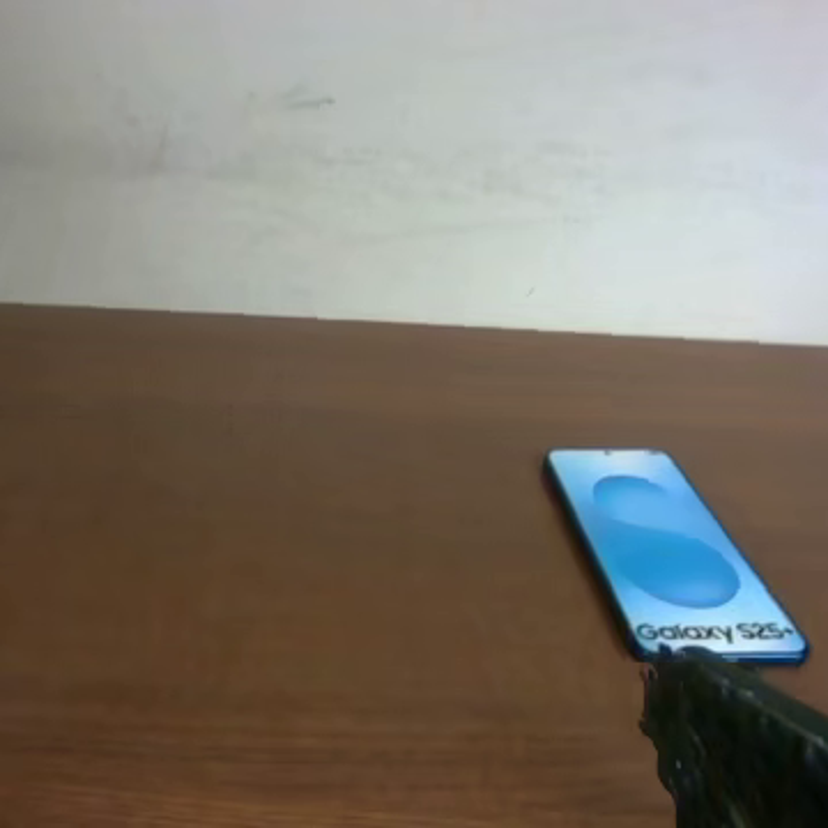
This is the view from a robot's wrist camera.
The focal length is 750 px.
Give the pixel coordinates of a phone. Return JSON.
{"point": [675, 553]}
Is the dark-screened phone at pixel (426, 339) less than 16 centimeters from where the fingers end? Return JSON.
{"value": null}
